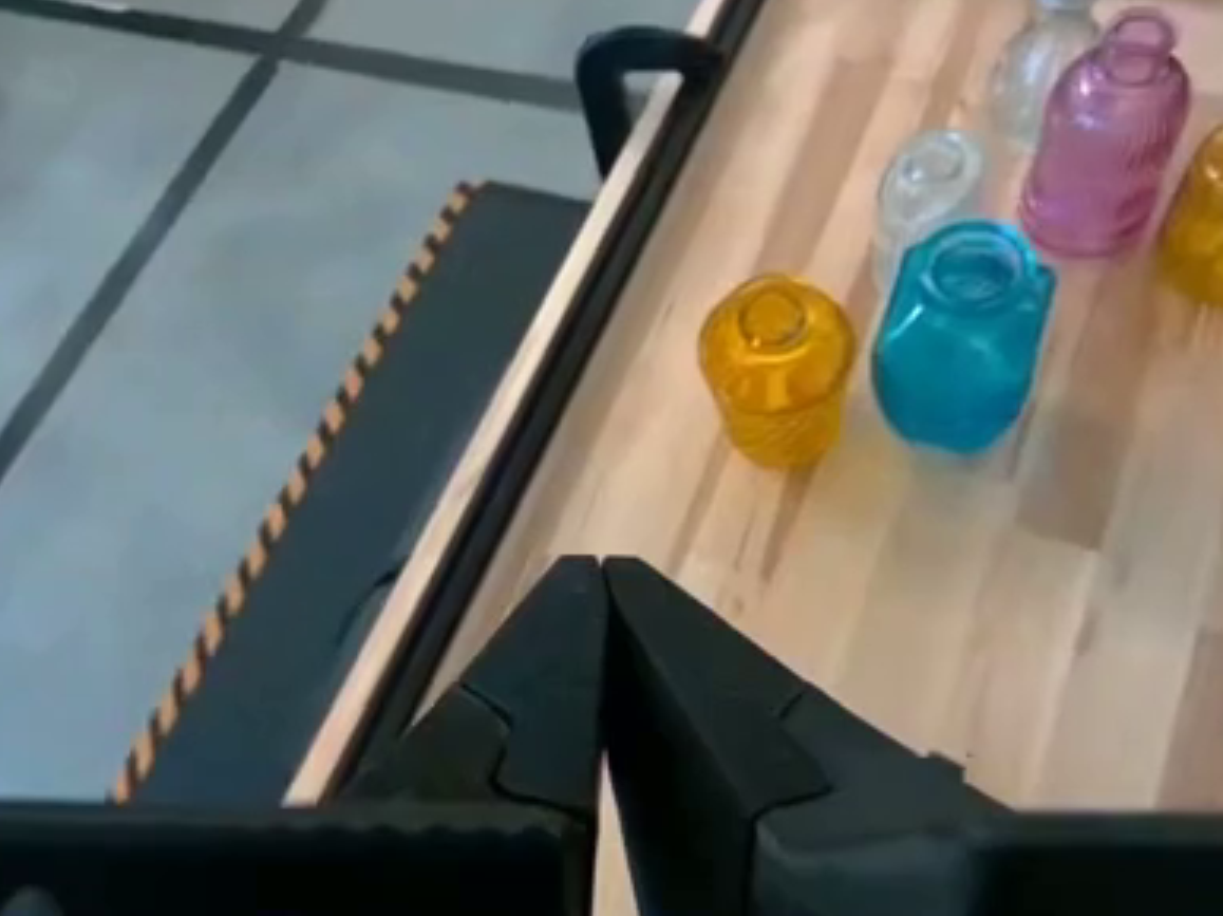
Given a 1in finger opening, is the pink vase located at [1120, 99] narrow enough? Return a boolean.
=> false
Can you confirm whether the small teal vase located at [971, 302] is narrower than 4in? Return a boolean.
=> true
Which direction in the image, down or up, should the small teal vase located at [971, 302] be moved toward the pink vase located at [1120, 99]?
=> up
